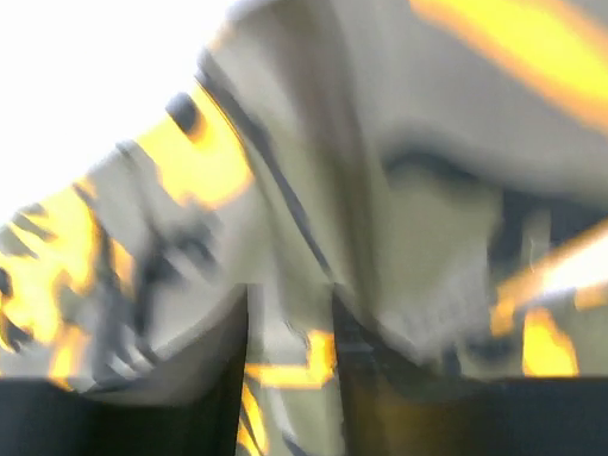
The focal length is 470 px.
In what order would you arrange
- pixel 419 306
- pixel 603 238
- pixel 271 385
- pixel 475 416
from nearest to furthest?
pixel 475 416 < pixel 603 238 < pixel 419 306 < pixel 271 385

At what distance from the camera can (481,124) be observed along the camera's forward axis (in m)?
0.21

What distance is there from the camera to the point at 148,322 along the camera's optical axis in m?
0.32

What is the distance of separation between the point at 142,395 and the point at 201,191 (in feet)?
0.79

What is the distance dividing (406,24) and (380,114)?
0.04 m

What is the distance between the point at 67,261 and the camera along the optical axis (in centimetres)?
36.7

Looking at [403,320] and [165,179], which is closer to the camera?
[403,320]

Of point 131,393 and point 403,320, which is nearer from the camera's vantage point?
point 131,393

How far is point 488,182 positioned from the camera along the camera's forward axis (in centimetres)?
21.6

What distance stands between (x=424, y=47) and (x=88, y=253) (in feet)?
0.92

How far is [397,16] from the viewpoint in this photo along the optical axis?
0.753 ft

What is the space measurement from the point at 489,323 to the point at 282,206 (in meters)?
0.12

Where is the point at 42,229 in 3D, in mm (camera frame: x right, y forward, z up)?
(-218, 381, -1)

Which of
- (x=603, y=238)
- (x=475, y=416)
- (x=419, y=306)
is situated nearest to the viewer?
(x=475, y=416)

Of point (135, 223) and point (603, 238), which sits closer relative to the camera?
point (603, 238)

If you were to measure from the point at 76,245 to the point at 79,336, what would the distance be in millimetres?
70

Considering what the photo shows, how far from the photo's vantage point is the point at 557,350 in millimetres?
208

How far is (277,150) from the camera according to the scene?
0.27 meters

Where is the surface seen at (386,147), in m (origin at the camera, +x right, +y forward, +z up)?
(0.042, 0.237, 0.041)

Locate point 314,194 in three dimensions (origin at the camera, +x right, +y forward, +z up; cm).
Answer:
(0.6, 25.9, 1.8)

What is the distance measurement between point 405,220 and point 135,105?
8.02 inches

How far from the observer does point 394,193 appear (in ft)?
0.78

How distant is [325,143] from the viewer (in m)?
0.25
